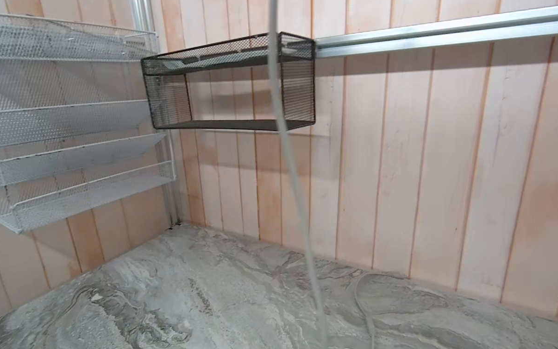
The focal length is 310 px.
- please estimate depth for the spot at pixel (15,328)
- 473 mm
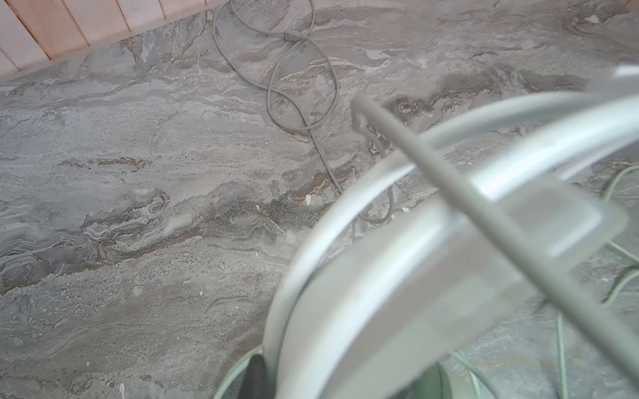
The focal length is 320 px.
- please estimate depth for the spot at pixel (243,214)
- 374 mm
